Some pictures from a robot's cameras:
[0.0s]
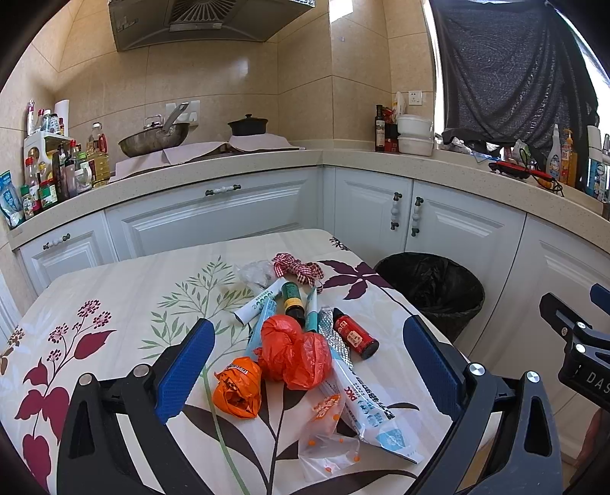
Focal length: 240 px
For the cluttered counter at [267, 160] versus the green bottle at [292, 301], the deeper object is the cluttered counter.
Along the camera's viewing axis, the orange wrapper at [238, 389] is 15.3 cm out.
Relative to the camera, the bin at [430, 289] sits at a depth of 57.6 cm.
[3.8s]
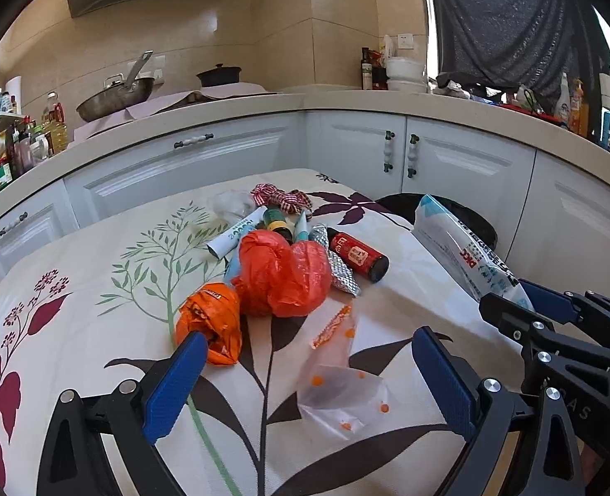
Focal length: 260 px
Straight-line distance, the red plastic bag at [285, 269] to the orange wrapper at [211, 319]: 5.2 cm.
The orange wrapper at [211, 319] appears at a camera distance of 13.0 cm.
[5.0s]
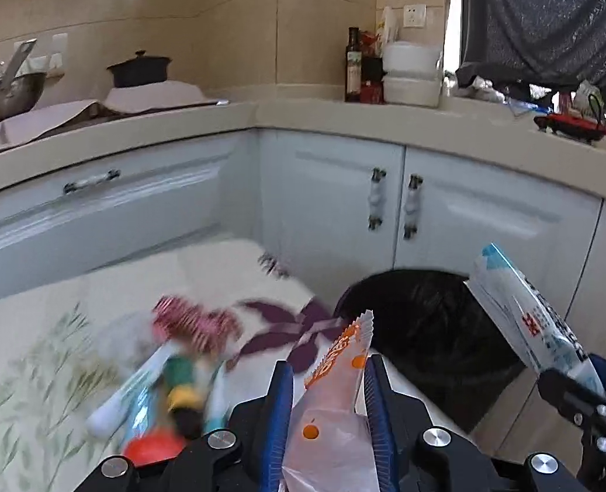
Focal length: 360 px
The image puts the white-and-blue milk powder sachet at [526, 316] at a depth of 16.0 cm.
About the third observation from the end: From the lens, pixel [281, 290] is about 31.6 cm away.
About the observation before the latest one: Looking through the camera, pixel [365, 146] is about 70.3 cm away.
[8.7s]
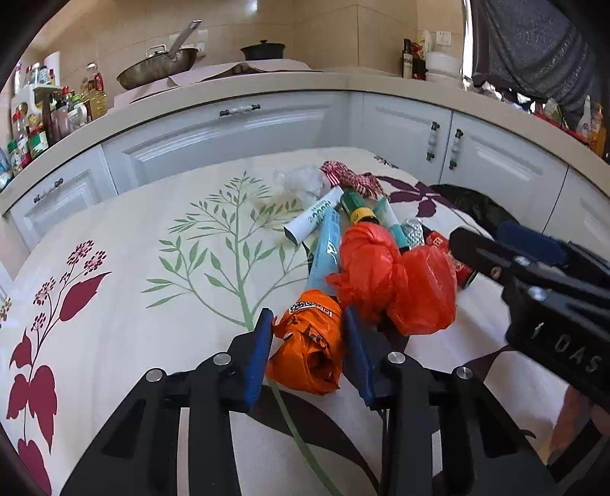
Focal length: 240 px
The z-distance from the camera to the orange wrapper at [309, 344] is 9.6 cm.
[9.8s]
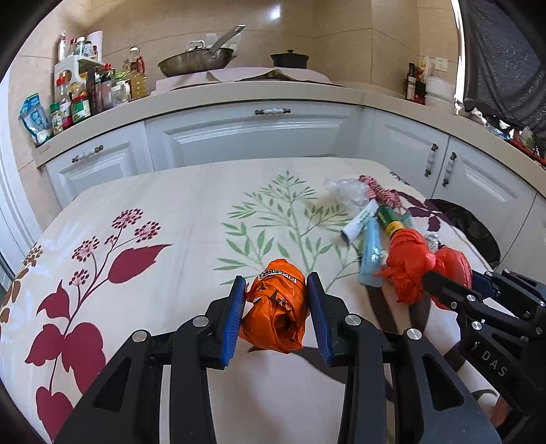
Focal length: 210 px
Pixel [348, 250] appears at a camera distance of 21.2 cm.
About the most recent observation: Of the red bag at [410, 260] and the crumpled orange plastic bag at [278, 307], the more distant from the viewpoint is the red bag.
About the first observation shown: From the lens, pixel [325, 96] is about 88.0 cm away.
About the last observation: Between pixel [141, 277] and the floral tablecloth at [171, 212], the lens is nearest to pixel [141, 277].
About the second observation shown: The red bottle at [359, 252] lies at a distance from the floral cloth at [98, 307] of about 25.1 cm.
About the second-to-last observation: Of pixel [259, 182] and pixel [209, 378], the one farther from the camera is pixel [259, 182].
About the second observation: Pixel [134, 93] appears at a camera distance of 57.5 cm.
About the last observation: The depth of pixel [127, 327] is 13.2 cm.
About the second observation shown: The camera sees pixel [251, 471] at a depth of 8.4 cm.
